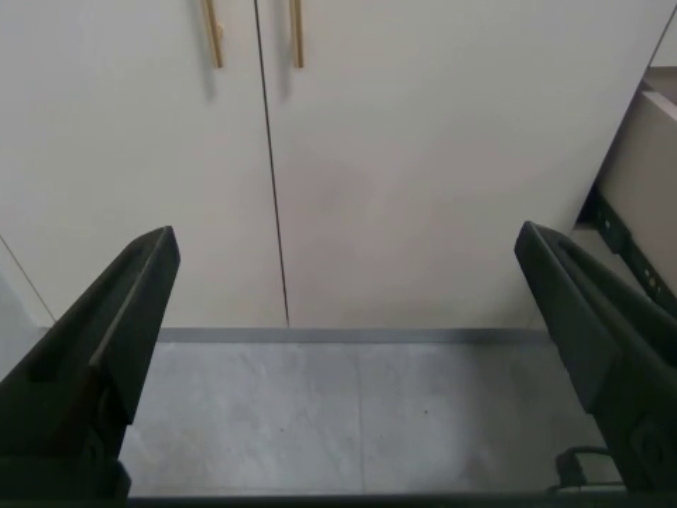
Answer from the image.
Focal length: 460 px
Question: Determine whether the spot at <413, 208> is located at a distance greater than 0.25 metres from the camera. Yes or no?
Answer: yes

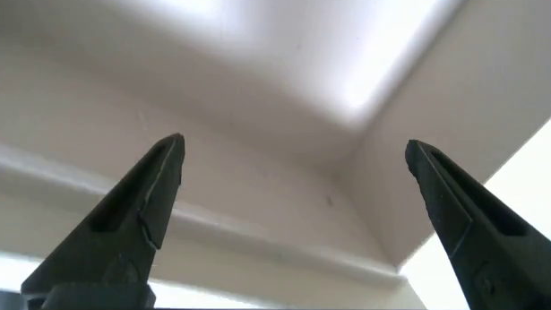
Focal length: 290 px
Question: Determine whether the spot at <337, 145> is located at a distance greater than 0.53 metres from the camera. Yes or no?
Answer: no

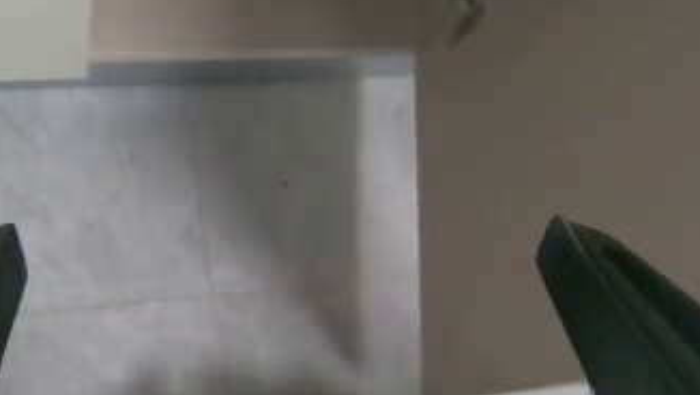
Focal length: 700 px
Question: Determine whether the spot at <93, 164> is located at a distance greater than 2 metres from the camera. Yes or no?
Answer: no

